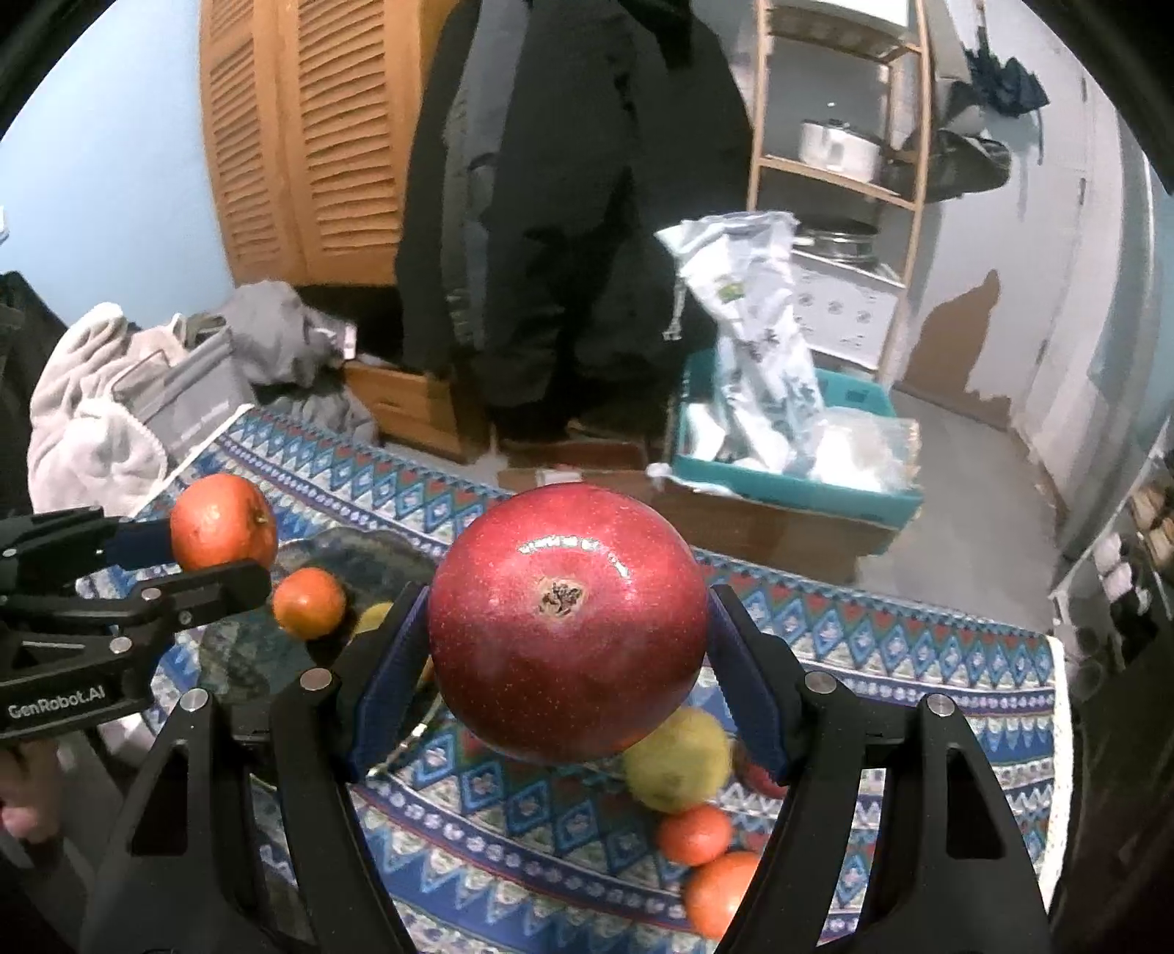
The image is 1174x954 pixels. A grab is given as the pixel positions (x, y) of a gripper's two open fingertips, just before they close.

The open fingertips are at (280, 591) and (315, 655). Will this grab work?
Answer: Yes

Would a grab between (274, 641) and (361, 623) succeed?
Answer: No

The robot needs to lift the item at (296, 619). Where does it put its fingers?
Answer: [[279, 640], [350, 582]]

